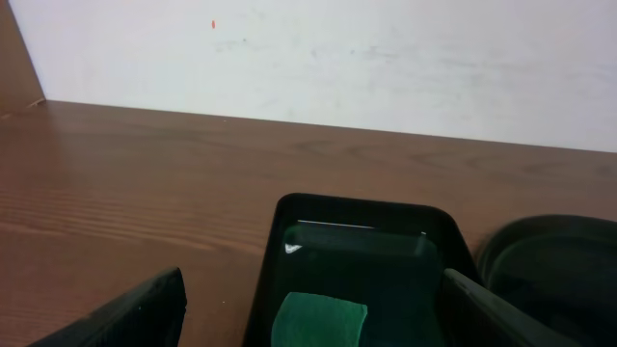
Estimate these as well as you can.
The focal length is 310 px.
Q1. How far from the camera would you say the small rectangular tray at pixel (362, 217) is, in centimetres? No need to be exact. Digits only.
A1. 35

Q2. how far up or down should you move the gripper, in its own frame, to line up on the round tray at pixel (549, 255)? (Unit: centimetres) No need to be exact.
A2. down 16

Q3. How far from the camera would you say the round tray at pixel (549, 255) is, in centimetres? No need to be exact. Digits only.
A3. 34

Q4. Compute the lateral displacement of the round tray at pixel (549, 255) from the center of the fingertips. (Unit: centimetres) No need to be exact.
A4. right 26

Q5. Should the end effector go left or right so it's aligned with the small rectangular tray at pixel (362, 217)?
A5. right

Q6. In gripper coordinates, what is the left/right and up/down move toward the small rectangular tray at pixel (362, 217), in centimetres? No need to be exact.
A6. right 6 / down 13

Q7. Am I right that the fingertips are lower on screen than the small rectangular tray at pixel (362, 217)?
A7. yes

